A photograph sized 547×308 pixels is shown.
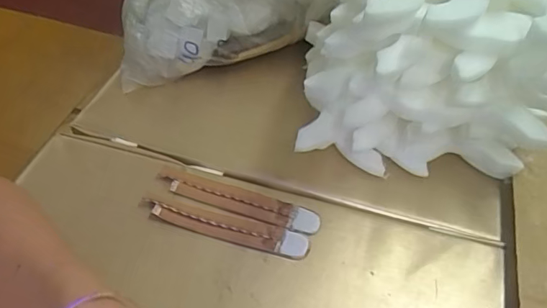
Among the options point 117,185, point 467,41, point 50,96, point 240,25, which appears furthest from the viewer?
point 50,96

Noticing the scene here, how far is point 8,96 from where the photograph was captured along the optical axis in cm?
159.0

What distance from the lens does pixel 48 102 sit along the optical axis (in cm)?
158.9

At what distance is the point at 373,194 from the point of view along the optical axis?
1.554 ft

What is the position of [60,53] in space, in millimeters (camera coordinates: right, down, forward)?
(-714, -336, 1648)

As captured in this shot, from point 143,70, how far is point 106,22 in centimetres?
154.2

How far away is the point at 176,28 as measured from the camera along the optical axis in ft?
1.713

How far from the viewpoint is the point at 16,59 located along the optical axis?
164.2 centimetres

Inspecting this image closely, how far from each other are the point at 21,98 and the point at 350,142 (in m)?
1.425

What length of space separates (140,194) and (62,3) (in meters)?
1.850

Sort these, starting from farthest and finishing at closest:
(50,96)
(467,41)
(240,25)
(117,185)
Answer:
(50,96)
(240,25)
(117,185)
(467,41)

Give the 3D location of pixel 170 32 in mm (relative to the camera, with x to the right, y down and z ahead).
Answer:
(-110, -130, 524)

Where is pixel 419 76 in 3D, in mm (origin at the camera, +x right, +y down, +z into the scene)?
(128, -68, 432)

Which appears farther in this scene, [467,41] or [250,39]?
[250,39]

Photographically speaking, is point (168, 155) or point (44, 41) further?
point (44, 41)

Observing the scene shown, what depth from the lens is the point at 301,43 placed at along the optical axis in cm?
59.1

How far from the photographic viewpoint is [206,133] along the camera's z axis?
52.4 cm

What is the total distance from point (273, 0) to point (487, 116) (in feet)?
0.855

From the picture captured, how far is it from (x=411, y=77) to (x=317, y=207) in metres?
0.144

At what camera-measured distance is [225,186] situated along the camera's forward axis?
45.5cm

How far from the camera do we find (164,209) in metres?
0.434

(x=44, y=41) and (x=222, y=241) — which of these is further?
(x=44, y=41)

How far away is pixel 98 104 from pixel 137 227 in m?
0.162
